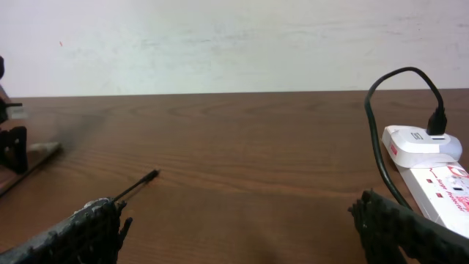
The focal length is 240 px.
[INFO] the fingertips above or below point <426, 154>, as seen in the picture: below
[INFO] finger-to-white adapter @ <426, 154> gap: 30.8 centimeters
